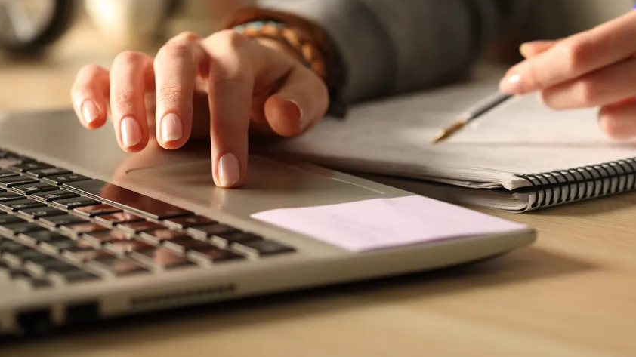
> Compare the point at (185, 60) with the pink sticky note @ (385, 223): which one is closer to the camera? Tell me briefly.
The pink sticky note @ (385, 223), by the look of it.
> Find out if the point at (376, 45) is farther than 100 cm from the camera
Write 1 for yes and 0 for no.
0
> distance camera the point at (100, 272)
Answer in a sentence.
It's 41.9 cm away.
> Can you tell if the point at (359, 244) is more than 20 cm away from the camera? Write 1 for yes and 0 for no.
1
